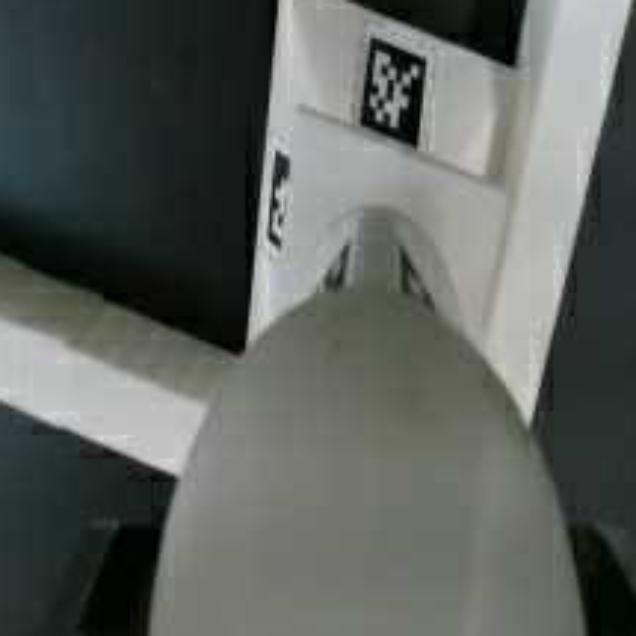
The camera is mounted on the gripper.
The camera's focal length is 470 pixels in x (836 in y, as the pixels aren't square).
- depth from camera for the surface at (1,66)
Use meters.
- 0.19 m
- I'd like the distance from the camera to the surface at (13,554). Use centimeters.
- 24 cm
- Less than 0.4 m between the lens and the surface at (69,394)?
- yes
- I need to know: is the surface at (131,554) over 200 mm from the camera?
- no
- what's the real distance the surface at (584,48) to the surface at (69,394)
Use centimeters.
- 19 cm
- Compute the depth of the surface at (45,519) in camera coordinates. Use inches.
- 9 in
